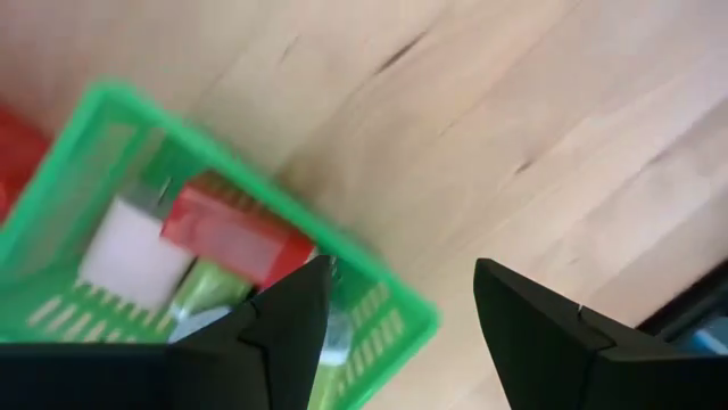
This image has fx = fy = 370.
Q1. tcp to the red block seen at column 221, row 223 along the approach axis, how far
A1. 1.4 inches.

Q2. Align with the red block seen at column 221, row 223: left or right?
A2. Left.

